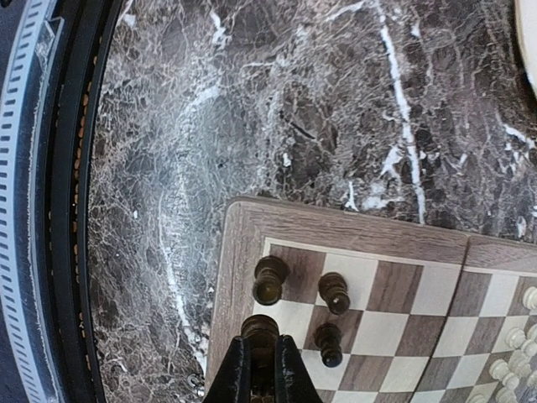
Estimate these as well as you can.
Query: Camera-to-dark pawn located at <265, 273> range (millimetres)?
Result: 126
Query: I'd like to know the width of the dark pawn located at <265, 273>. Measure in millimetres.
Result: 13
